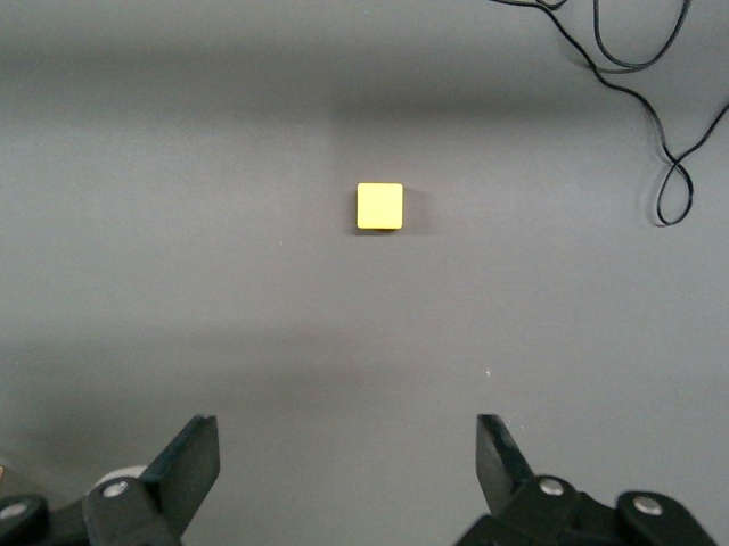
The depth of the block is 20 in.
A gripper closing on the block needs an opening of about 2 in.
